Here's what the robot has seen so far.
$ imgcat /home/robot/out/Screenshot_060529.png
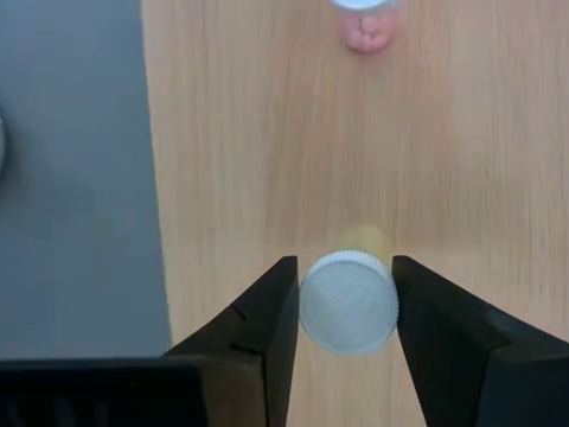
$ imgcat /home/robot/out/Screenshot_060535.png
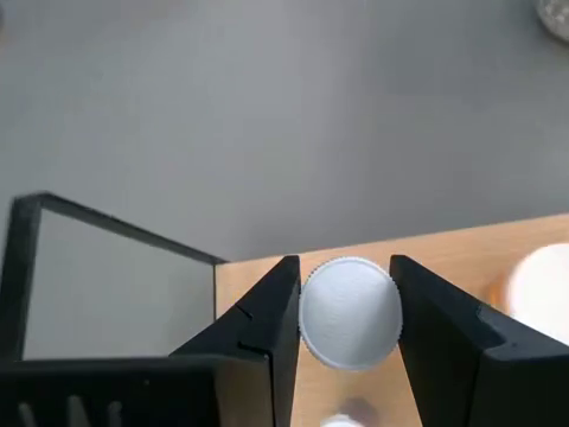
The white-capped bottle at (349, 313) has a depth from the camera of 3.4 inches.
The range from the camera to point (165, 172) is 13.4 inches.
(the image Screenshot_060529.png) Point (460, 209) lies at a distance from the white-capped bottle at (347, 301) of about 3.6 inches.
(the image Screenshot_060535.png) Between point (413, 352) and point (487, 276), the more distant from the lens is point (487, 276).
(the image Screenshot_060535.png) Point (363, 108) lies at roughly 11.9 inches from the camera.
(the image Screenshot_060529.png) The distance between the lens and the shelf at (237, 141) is 7.0 inches.
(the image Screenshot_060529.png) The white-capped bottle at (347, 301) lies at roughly 3.8 inches from the camera.
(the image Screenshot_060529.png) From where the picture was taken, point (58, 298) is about 10.8 inches away.
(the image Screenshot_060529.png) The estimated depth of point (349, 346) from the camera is 3.8 inches.
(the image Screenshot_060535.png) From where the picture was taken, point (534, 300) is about 5.5 inches away.
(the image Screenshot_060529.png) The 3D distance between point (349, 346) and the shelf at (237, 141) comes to 4.4 inches.
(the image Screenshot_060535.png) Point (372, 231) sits 10.7 inches from the camera.
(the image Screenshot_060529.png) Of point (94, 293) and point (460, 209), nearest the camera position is point (460, 209).
